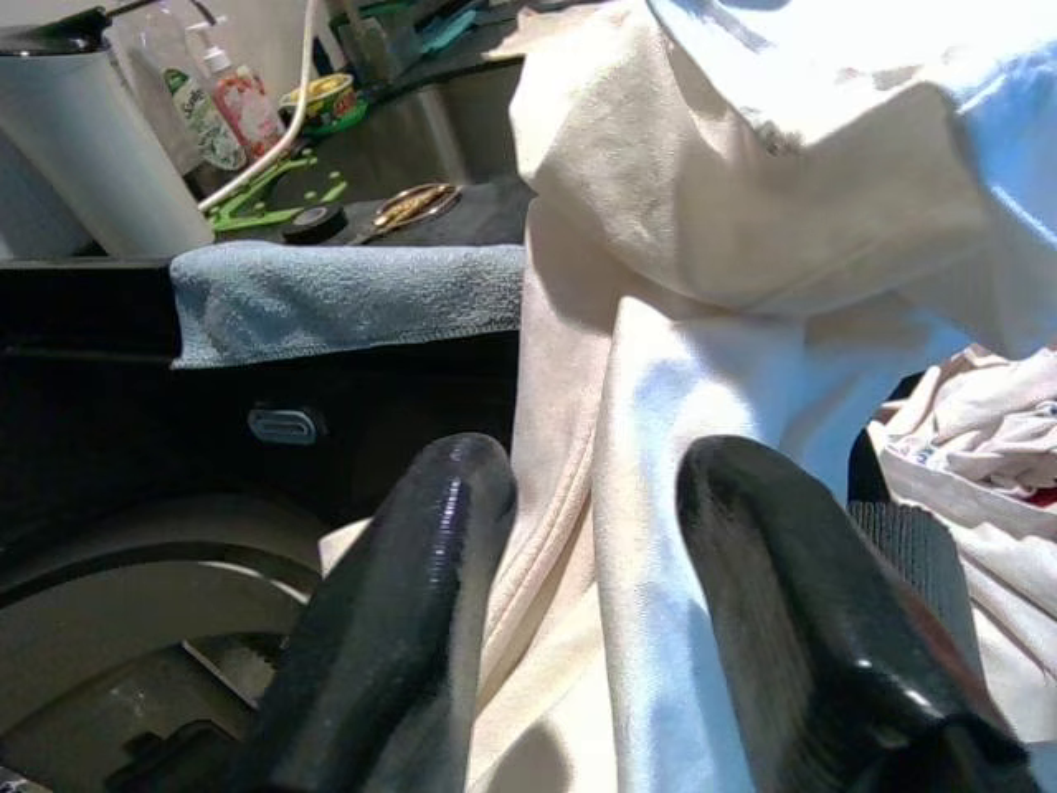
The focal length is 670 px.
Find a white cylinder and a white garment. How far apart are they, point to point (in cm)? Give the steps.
White cylinder: pixel (45, 103), depth ≈ 57.5 cm
White garment: pixel (724, 281), depth ≈ 14.8 cm
Offset in the image plane ≈ 52.0 cm
Depth offset = 57.5 − 14.8 = 42.7 cm
Distance = √(offset in the image plane² + depth offset²) = √(52.0² + 42.7²) = 67.3 cm
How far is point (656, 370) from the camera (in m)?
0.143
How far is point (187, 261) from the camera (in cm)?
28.9
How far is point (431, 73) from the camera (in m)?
1.042
